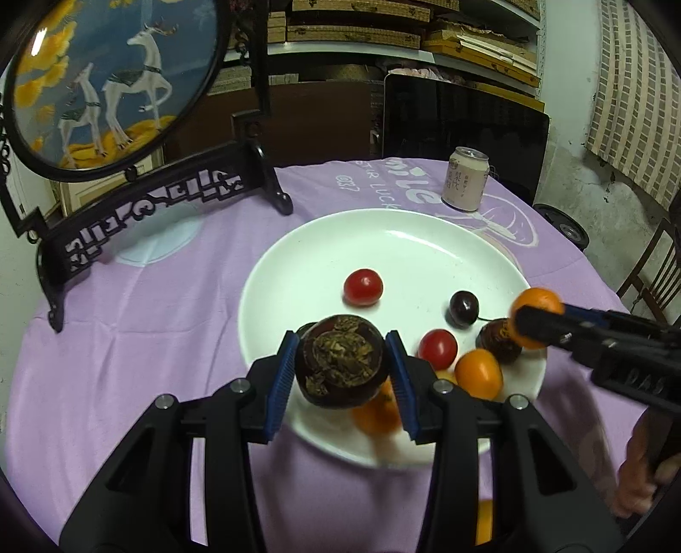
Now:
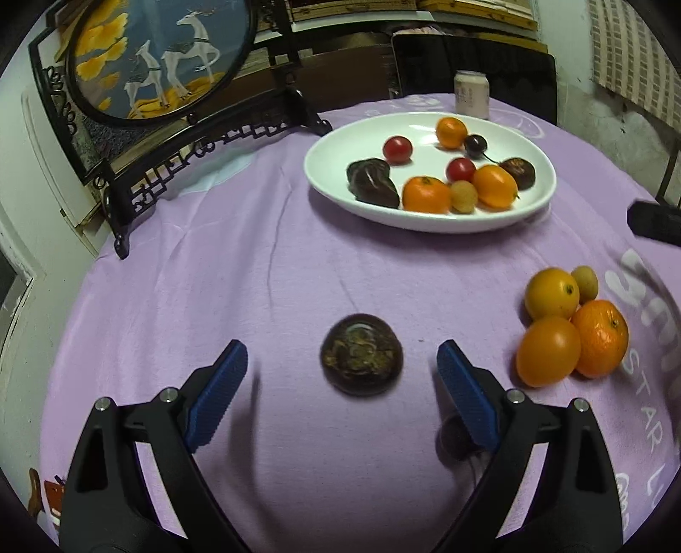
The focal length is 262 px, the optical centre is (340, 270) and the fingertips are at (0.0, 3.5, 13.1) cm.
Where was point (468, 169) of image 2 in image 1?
[449, 351]
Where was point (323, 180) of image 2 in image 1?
[256, 344]
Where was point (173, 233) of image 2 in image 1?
[101, 337]
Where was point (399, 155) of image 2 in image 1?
[365, 298]
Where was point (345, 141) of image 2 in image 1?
[303, 249]
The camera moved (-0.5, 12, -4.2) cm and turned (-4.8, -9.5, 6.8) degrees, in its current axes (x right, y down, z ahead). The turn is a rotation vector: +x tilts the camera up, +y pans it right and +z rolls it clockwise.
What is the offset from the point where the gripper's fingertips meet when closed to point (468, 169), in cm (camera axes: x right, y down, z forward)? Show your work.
Same point in image 1: (449, 351)
Lens distortion: too large to triangulate
Estimated depth ≈ 19.3 cm
Right of the camera ≈ 10.9 cm
Down from the camera ≈ -8.6 cm
Offset = (right, down, depth) − fingertips = (10.9, -8.6, 19.3) − (0.0, 3.5, 13.1) = (10.9, -12.1, 6.2) cm
Between the fingers? no
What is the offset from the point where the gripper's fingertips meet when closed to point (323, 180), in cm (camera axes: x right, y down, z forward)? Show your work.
Same point in image 1: (256, 344)
Lens distortion: small
Corrected for the turn = (256, 344) rotated by (4.8, 9.5, -6.8) degrees = (310, 325)
Parallax in y = 325 − 180 = 145 px
Pixels from centre = 325 − 270 = 55 px
Depth = (focal length × move down − pixels from centre × move ahead) / parallax = (262 × 12 − 55 × (-4.2)) / 145 = (3144 − (-231)) / 145 = 3375 / 145 = 23.3 cm
Right of the camera ≈ -1.6 cm
Down from the camera ≈ -8.3 cm
Offset = (right, down, depth) − fingertips = (-1.6, -8.3, 23.3) − (0.0, 3.5, 13.1) = (-1.6, -11.8, 10.2) cm
Between the fingers? no
